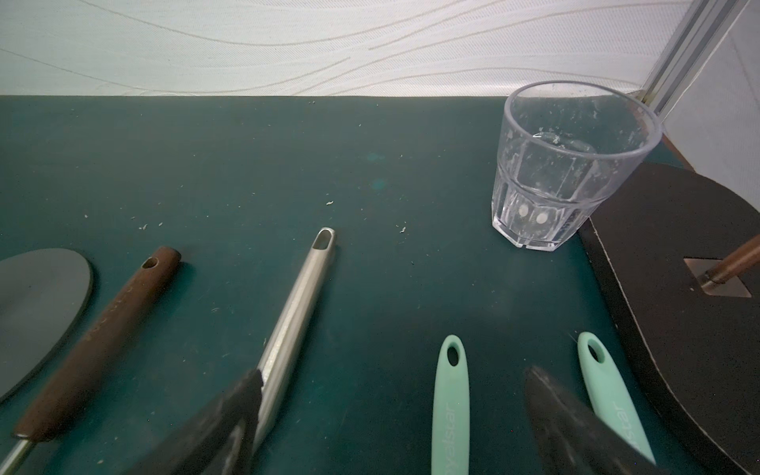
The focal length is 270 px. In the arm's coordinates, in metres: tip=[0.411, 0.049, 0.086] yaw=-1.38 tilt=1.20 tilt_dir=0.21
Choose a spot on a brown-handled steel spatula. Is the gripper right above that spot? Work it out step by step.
Brown-handled steel spatula: pixel (72, 384)
Spot straight below the gripper: (396, 423)
Error right in the image ≈ -0.194 m
Error up in the image ≈ 0.016 m
Image right, in the arm's axes = (cos(yaw), sin(yaw)) = (cos(-1.38), sin(-1.38)) = (0.190, -0.982)
Image up, in the arm's axes = (-sin(yaw), cos(yaw)) = (0.982, 0.190)
Move = error right × image right + error up × image up = -0.194 × (0.190, -0.982) + 0.016 × (0.982, 0.190) = (-0.021, 0.194) m
New position = tip + move = (0.411, 0.049) + (-0.021, 0.194) = (0.390, 0.243) m
Length of the move = √((-0.021)² + 0.194²) = 0.195 m
Lined up (within 0.02 m)? 0.195 ≥ 0.02, so no
